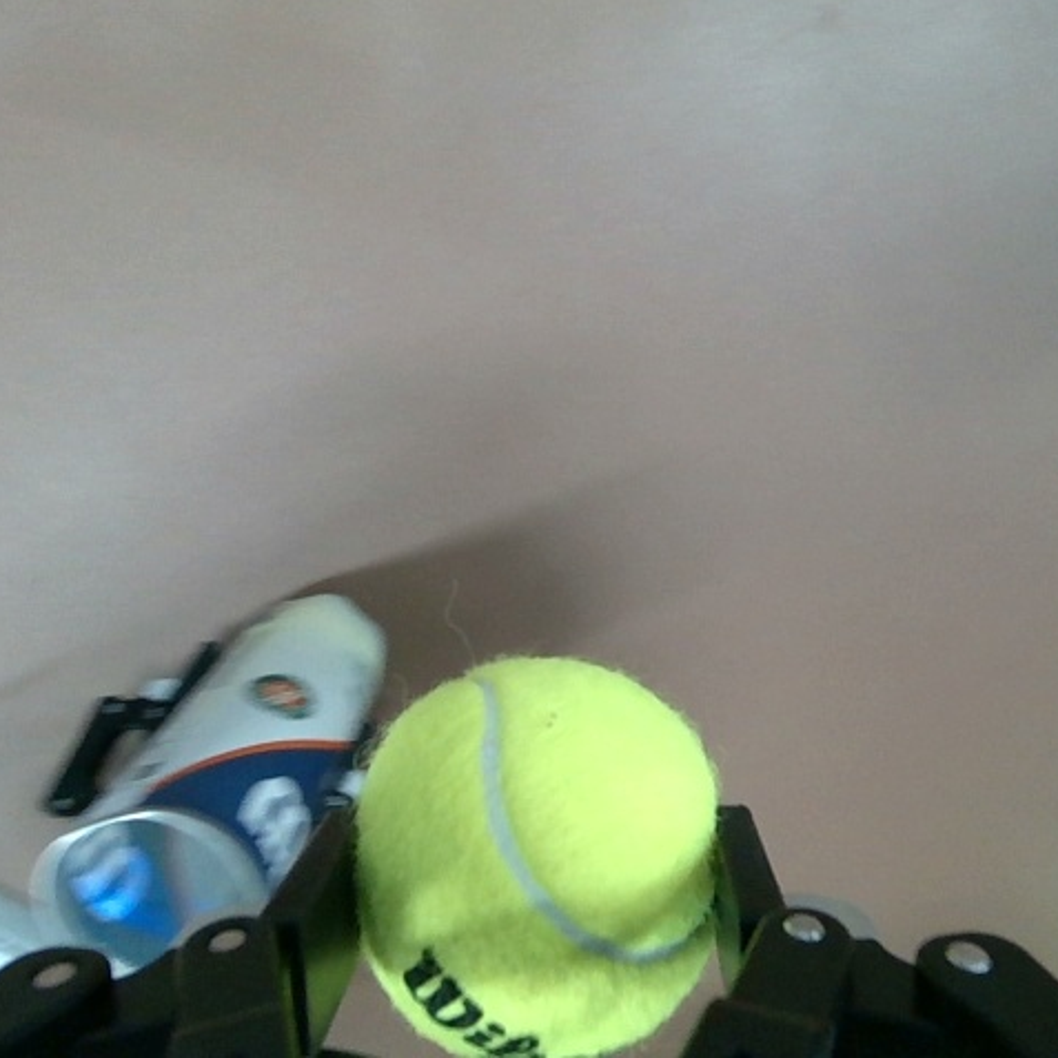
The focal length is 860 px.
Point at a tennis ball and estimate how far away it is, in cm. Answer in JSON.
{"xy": [537, 808], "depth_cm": 12.3}
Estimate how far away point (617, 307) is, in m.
0.432
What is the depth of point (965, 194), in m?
0.417
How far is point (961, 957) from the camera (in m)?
0.103
